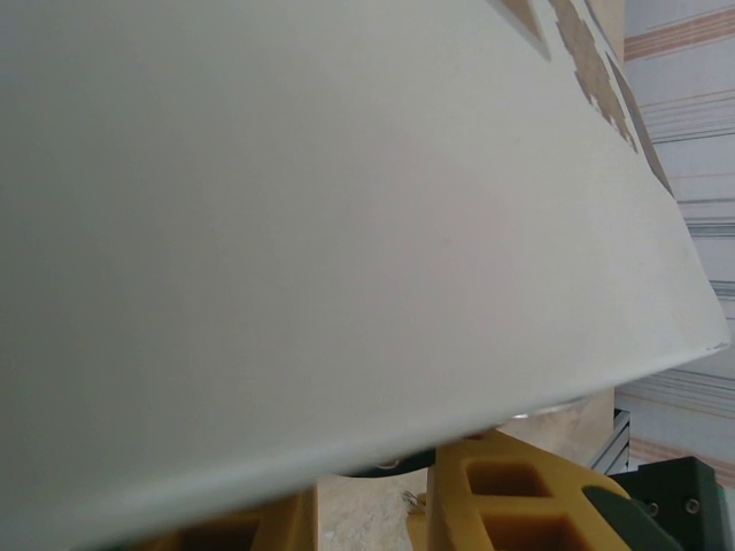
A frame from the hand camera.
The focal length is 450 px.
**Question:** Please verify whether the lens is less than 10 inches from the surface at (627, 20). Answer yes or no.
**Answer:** No

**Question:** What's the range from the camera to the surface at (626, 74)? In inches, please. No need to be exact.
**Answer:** The estimated depth of the surface at (626, 74) from the camera is 22 inches.

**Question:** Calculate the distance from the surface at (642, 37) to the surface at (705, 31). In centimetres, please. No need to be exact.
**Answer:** From the surface at (642, 37) to the surface at (705, 31) it is 6 centimetres.

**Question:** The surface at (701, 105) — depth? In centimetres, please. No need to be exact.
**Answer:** The surface at (701, 105) has a depth from the camera of 52 centimetres.

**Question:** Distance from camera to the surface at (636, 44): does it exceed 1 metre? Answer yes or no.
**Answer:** No

